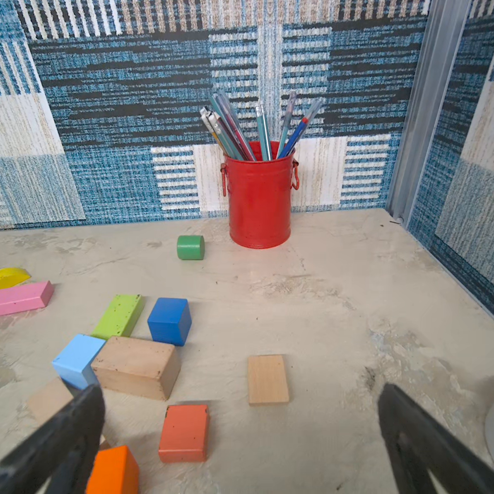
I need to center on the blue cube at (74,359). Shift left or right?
left
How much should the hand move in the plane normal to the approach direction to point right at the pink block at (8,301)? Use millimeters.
258 millimeters to the left, then 98 millimeters down
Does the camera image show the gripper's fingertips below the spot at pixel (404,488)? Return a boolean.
false
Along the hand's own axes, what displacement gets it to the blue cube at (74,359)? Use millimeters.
134 millimeters to the left, then 86 millimeters down, then 97 millimeters forward
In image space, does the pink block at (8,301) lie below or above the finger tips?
above
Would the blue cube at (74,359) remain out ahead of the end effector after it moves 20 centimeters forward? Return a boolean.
false
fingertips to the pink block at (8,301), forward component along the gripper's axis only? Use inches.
~7.2 inches
